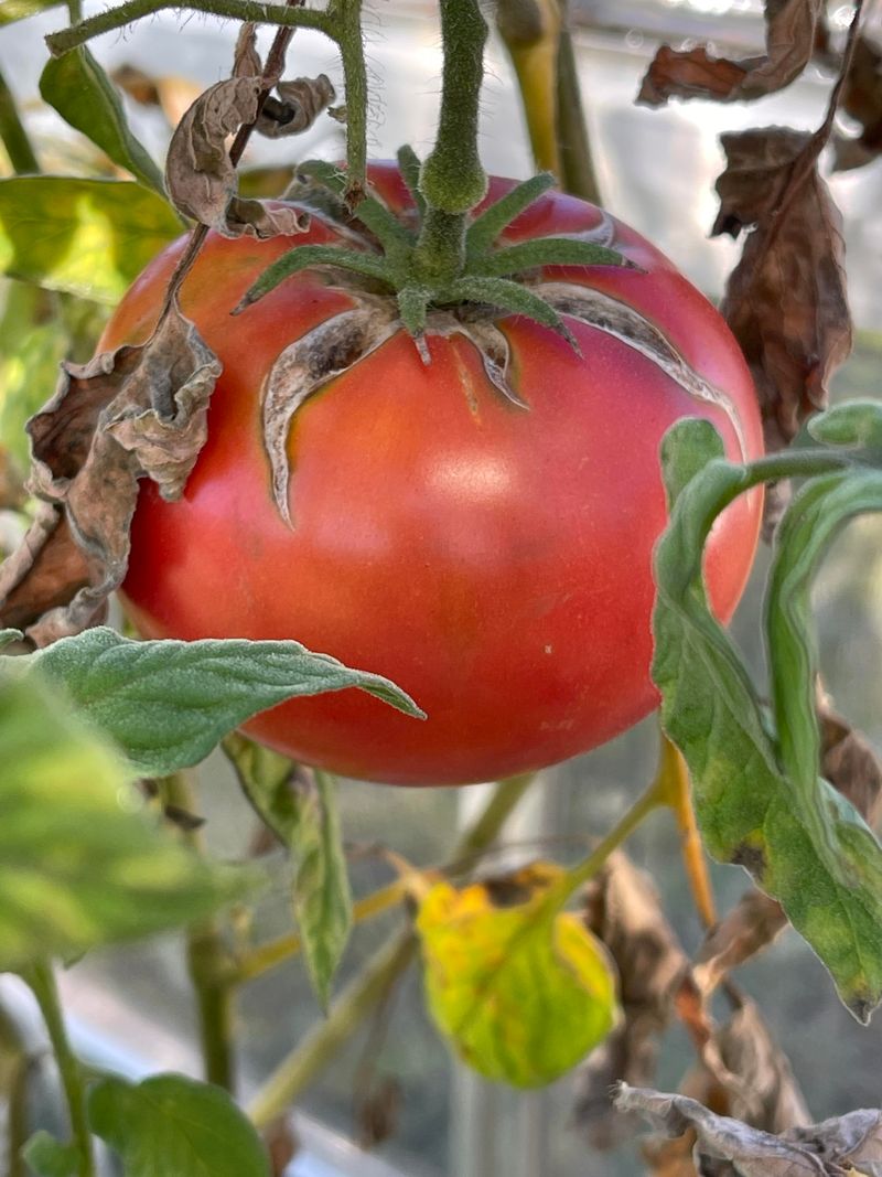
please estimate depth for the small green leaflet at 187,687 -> 221 mm.
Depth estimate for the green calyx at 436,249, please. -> 284 mm.
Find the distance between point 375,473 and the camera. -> 263 mm.
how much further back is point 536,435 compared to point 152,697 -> 42 mm.
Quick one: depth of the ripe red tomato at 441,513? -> 262 mm.
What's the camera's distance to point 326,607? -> 266 mm.
